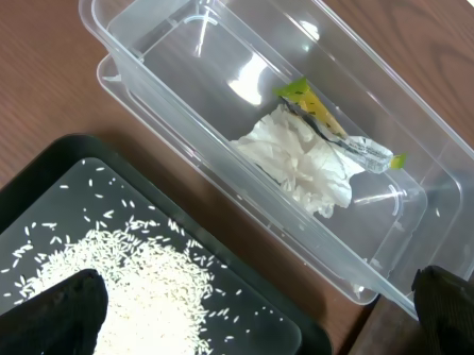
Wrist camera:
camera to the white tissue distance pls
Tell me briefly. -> About 11.7 in.
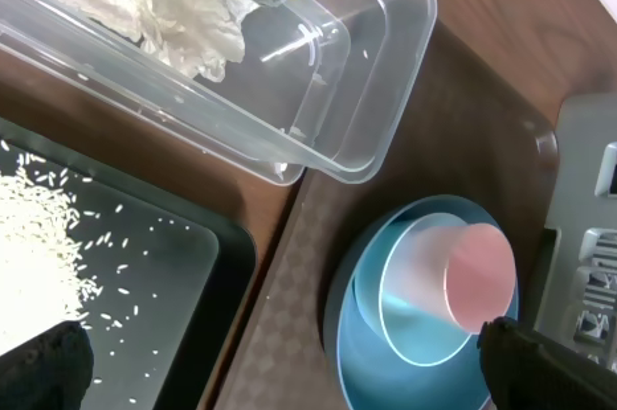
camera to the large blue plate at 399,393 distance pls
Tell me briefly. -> About 14.8 in.
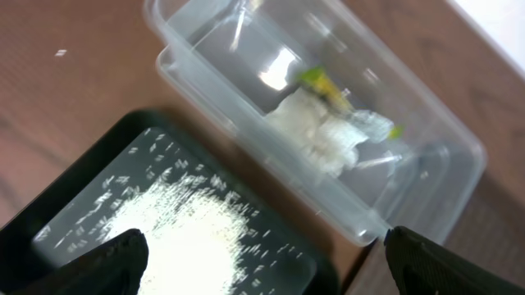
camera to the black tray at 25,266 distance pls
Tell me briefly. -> About 9.4 in.
